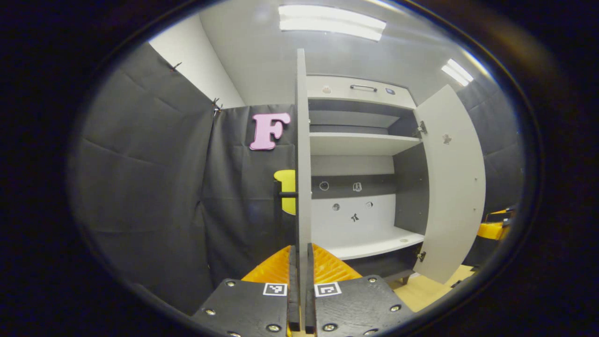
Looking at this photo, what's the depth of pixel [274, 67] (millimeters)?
I'd estimate 1521 mm.
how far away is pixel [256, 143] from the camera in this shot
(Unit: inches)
Approximately 37.4 in.
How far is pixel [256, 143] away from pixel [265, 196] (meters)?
It's about 0.394 m.
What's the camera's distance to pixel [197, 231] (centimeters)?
Around 73.0 cm.
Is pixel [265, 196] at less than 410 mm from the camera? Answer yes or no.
no
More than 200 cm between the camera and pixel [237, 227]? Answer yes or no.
no
